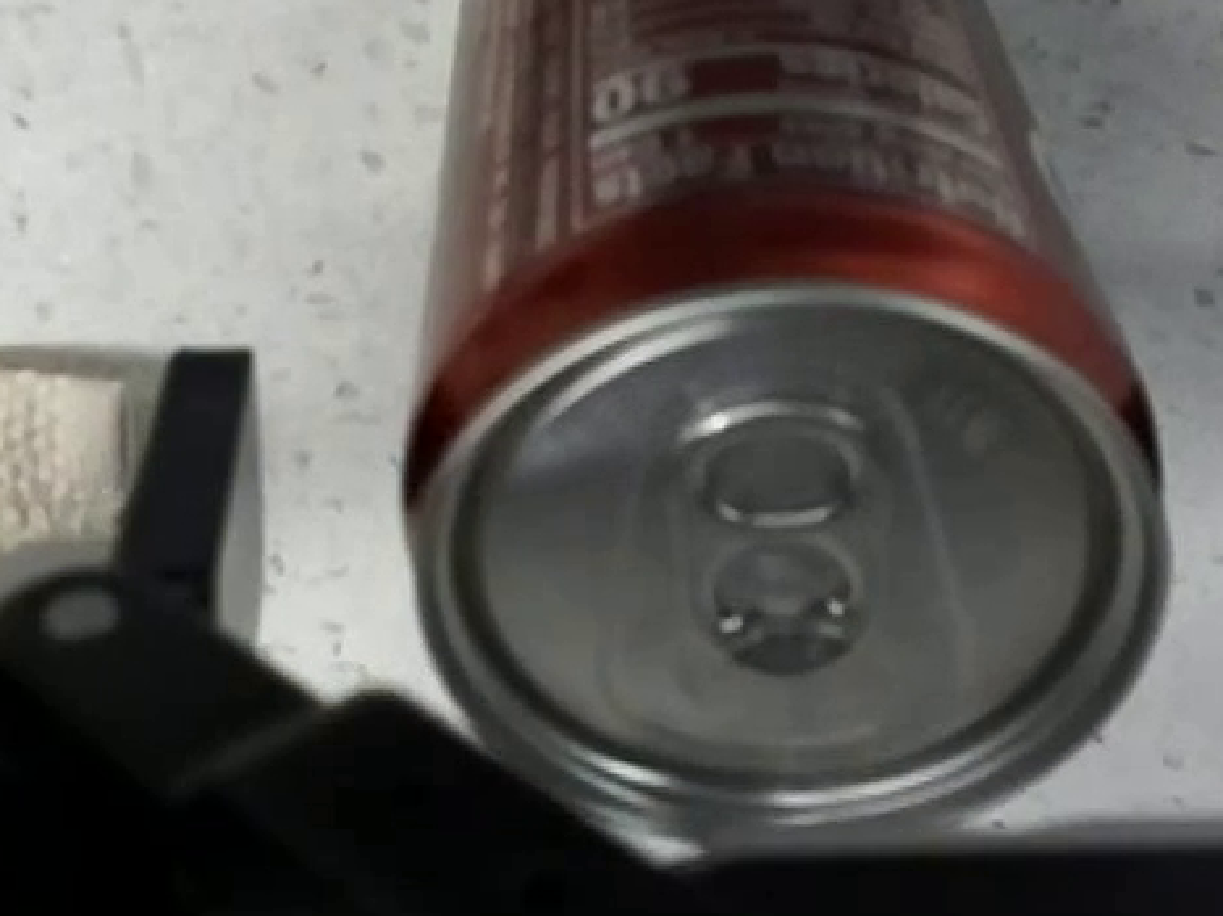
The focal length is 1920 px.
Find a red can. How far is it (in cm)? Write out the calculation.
Position in the image: (786, 531)
Opposite edges: (425, 343), (1084, 262)
Apparent span = √((1084 − 425)² + (343 − 262)²) = 664 px
True span ≈ 4.9 cm
Depth = focal length × true span ÷ apparent span = 1920 × 4.9 ÷ 664 = 14.2 cm
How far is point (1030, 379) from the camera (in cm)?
13.1
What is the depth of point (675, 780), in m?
0.153
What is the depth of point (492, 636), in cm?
14.7
